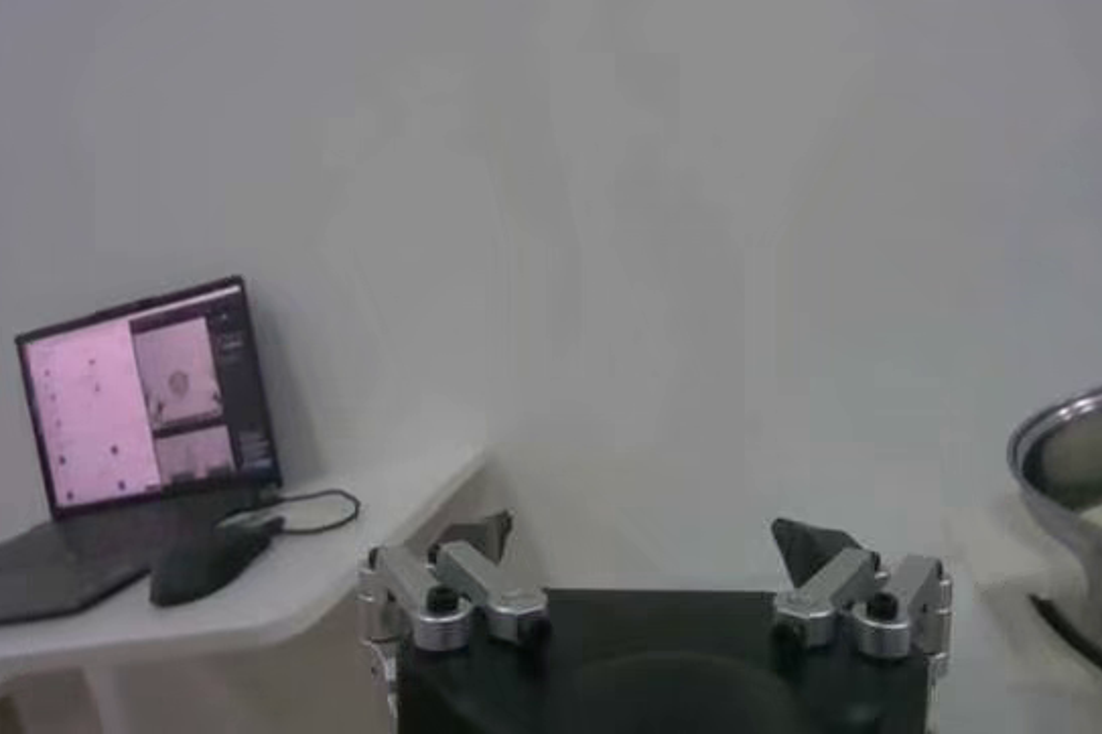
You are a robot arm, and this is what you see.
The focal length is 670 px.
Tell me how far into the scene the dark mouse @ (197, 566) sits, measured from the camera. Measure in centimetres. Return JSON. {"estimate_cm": 51.7}
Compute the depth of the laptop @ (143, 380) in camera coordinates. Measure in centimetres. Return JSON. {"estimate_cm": 81.8}
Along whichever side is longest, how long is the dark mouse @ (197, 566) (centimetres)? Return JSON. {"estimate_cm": 11.9}
